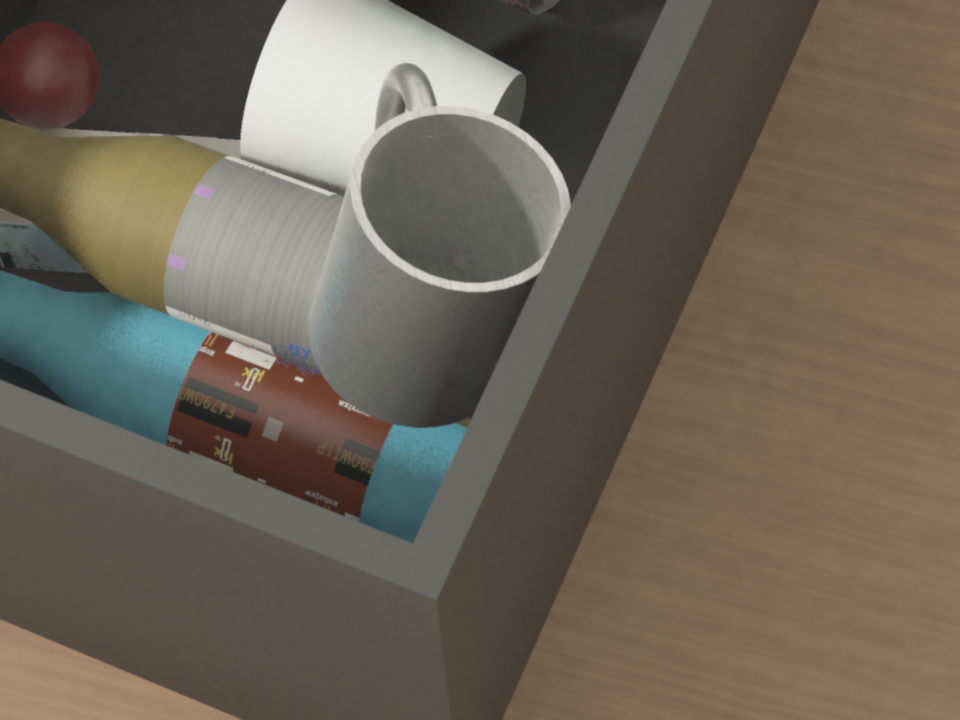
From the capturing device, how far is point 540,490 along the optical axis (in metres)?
0.850

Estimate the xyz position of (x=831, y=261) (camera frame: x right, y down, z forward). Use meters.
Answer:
(0.134, -0.037, 1.029)

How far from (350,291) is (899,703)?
0.268 metres

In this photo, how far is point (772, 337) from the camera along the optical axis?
3.334ft

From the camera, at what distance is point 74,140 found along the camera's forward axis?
3.121ft

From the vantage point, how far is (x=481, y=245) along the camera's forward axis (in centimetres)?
88.3

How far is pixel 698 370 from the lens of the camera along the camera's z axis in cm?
101.1

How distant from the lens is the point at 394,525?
936 millimetres

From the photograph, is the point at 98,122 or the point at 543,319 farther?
the point at 98,122

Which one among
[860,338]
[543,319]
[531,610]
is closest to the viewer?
[543,319]

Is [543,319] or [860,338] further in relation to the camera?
[860,338]

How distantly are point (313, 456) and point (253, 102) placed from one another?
0.125 meters

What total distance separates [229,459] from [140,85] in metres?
0.191

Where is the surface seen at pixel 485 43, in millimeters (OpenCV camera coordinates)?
(2, -125, 1069)

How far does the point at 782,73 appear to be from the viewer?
104.9 cm

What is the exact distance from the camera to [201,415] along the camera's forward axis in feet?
3.102

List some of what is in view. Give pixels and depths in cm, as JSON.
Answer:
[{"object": "mug", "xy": [446, 226], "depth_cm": 88.3}]

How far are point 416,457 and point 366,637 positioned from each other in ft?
0.451
